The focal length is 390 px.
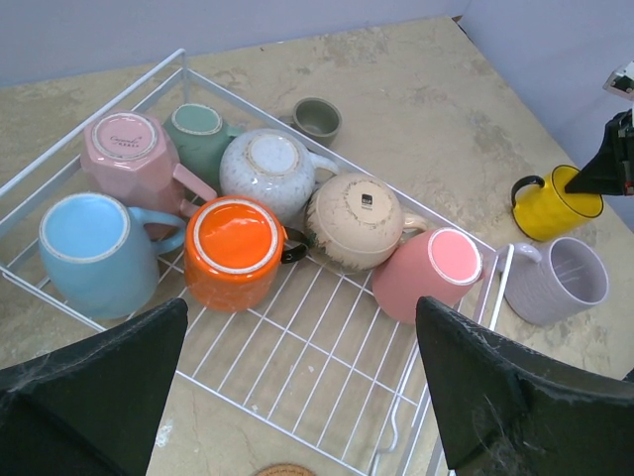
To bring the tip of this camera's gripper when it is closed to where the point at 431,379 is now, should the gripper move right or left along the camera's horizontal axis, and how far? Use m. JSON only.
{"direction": "right", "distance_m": 0.045}

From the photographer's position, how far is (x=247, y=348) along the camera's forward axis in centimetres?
41.4

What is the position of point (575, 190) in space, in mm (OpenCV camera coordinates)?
(375, -75, 566)

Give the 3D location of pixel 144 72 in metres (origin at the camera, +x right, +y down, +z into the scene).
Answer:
(-0.249, -0.235, 0.534)

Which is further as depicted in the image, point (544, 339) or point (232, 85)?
point (232, 85)

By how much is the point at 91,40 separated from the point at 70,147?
14.4cm

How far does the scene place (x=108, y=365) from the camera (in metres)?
0.093

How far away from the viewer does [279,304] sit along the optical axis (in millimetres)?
444

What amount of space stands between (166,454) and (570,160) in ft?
2.586

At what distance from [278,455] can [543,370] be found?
1.197 feet

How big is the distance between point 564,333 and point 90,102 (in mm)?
711

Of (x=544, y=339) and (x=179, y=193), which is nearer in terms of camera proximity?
(x=179, y=193)

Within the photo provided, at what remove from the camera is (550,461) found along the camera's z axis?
0.212ft

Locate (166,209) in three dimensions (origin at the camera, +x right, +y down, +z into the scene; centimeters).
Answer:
(-14.4, -2.9, 35.6)

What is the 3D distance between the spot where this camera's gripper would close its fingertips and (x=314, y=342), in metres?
0.302

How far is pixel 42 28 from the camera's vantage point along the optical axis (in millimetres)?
442

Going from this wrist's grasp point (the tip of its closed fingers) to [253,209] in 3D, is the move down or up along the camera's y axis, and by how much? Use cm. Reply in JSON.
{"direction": "up", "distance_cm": 5.2}

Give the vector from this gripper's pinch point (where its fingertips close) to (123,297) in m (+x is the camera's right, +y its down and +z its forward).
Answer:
(-0.156, 0.022, 0.167)

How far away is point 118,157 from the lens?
29.6 cm

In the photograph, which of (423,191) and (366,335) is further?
(423,191)

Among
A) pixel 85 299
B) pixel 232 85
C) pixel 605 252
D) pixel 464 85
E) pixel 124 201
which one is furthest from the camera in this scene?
pixel 464 85

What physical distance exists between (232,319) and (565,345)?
0.453m

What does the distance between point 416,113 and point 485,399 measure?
0.627 meters

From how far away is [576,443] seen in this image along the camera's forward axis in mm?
58

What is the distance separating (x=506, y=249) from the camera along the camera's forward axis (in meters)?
0.395

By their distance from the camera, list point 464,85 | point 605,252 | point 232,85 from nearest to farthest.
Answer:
1. point 232,85
2. point 605,252
3. point 464,85

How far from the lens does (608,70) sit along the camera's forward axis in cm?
64.7
